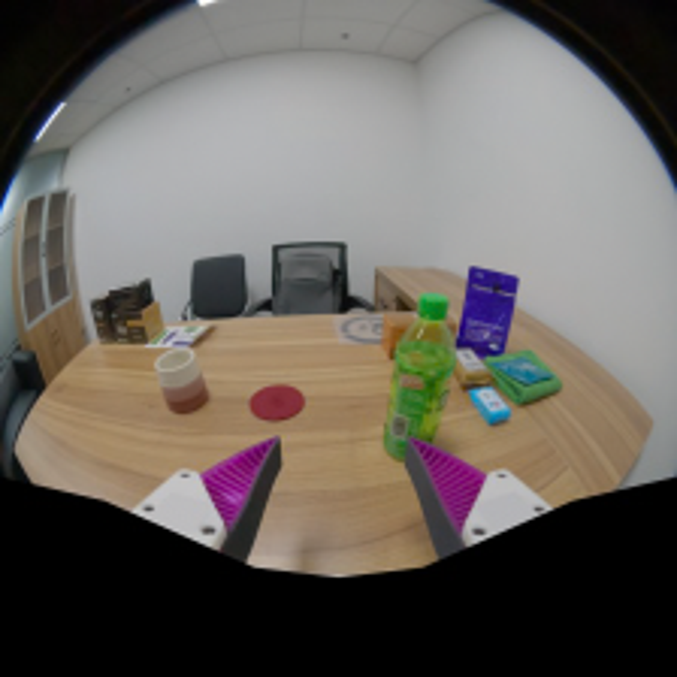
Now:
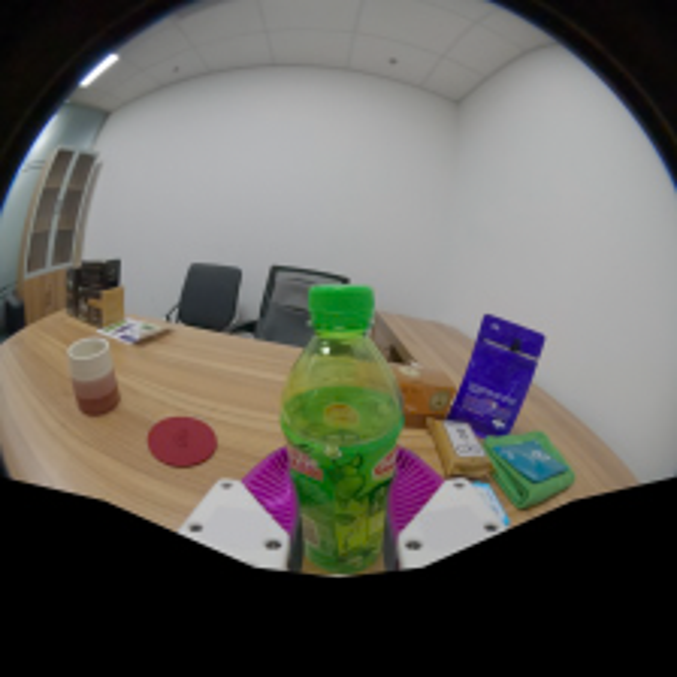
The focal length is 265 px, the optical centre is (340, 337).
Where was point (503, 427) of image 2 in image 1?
[497, 349]
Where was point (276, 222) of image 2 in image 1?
[265, 204]
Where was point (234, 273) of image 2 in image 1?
[237, 260]
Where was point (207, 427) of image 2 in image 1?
[291, 387]
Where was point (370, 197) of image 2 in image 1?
[348, 165]
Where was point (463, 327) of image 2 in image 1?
[456, 270]
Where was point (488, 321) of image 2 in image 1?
[473, 271]
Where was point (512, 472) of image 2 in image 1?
[508, 379]
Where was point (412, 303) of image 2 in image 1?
[406, 254]
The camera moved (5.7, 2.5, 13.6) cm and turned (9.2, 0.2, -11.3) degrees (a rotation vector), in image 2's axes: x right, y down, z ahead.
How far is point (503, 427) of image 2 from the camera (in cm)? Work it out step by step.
In image 1: (497, 349)
Lens distortion: too large to triangulate
Depth by eye ≈ 35.3 cm
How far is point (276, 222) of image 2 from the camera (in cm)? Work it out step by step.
In image 1: (265, 204)
Lens distortion: too large to triangulate
Depth by eye ≈ 151.9 cm
